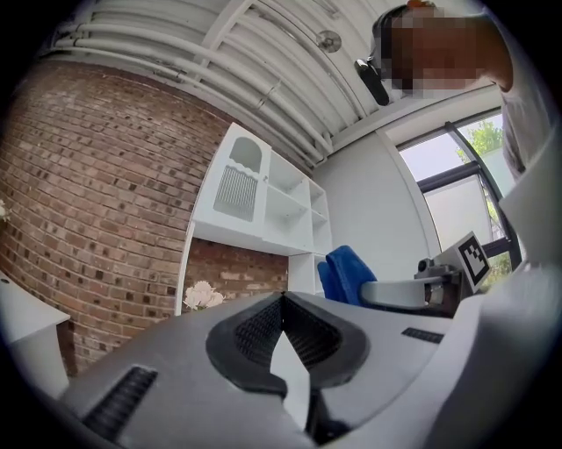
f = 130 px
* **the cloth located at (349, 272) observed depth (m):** 0.142
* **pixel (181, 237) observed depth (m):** 0.616
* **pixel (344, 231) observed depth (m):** 1.317
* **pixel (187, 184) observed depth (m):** 0.699
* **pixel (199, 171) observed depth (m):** 0.772
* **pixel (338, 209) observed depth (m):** 1.440
